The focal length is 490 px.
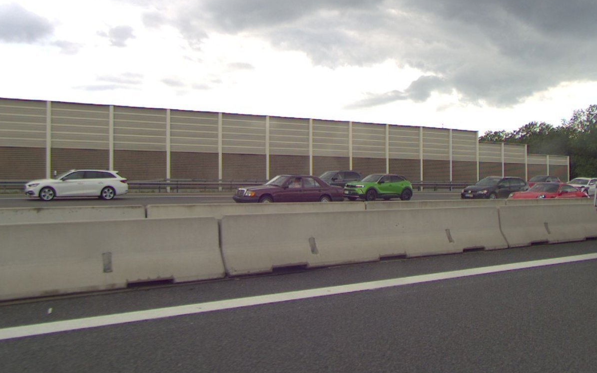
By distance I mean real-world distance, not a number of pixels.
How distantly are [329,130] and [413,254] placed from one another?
34.5 m

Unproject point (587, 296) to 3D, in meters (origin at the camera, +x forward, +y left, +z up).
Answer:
(5.98, -3.40, -1.24)

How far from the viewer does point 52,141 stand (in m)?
32.3

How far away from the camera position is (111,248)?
5992 millimetres

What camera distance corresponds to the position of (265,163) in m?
39.5

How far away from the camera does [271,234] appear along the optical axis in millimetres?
7238

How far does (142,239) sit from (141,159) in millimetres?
30231

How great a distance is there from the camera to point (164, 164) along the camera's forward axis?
35.7m

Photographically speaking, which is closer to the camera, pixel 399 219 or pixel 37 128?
pixel 399 219

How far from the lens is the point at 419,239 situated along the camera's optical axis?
873 cm

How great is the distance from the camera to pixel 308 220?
762cm

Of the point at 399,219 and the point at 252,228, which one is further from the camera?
the point at 399,219

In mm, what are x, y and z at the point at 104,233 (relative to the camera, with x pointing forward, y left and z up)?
(5991, 2390, -560)

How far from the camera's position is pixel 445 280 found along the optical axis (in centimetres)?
673

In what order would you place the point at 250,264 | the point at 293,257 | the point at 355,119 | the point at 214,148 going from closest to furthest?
1. the point at 250,264
2. the point at 293,257
3. the point at 214,148
4. the point at 355,119

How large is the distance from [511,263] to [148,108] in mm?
31571

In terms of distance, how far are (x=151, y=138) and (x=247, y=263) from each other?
30.6 meters

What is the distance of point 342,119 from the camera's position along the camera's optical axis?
43.2m

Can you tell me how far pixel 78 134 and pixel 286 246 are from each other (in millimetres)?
30053

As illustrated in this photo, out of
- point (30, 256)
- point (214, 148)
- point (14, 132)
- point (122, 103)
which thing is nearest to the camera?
point (30, 256)

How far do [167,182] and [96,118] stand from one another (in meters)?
6.53

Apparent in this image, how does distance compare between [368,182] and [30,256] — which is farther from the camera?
[368,182]

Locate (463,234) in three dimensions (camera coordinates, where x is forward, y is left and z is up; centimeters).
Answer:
(937, -308, -86)
